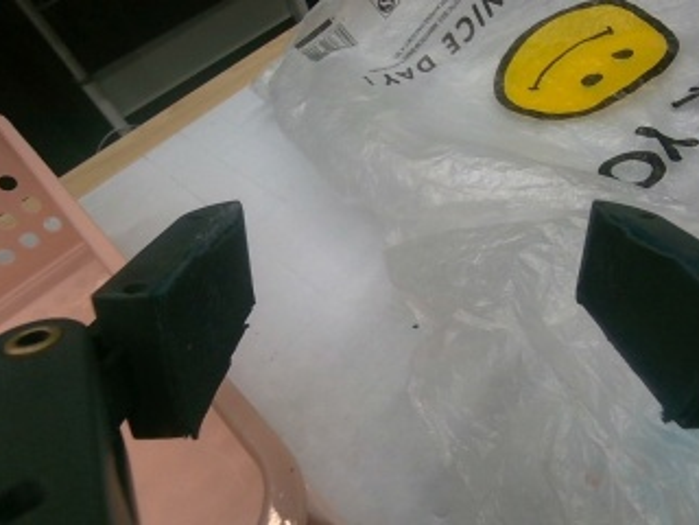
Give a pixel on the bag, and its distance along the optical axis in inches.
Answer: (538, 252), 8 in
